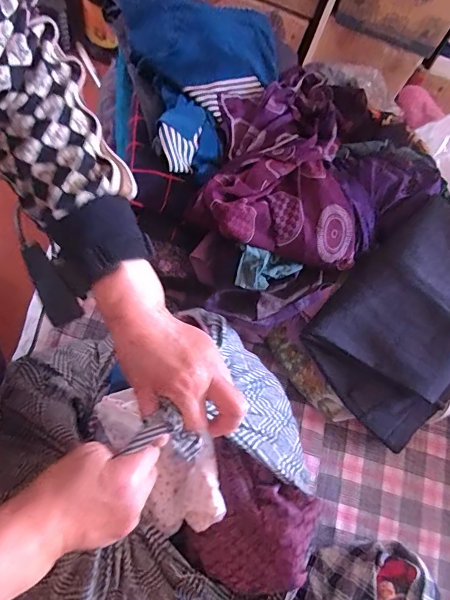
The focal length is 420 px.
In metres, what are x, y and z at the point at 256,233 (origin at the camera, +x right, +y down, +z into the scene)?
(0.047, -0.096, 0.637)

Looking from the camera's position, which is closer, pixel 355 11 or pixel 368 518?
pixel 368 518

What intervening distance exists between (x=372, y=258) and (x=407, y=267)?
2.26 inches

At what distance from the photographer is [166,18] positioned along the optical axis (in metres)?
0.81

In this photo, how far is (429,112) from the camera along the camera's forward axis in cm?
91.8

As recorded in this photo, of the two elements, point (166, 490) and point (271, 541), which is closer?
point (271, 541)

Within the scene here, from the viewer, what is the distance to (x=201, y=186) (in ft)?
2.20

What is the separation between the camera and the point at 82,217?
332 mm

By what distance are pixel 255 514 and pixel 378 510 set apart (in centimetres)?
38.2

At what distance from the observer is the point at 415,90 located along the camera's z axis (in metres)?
0.92

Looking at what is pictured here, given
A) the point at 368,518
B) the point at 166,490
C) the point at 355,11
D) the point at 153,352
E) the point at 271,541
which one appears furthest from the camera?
the point at 355,11

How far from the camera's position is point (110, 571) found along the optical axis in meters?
0.46

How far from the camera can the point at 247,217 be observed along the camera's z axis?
621mm

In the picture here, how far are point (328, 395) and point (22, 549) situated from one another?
1.744 feet

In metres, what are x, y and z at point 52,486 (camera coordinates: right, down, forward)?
(-0.126, 0.137, 0.294)

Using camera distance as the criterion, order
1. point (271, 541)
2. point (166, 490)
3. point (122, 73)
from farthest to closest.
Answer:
point (122, 73) → point (166, 490) → point (271, 541)

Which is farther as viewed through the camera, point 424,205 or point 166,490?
point 424,205

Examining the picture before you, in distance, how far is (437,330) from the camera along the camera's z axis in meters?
0.67

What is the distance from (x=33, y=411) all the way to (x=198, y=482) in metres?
0.21

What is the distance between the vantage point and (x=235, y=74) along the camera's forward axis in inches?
30.81

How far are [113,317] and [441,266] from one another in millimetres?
574

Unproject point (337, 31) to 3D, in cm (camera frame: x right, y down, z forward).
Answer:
(42.9, -101.3, 170.2)

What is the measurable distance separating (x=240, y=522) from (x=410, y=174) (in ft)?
2.07
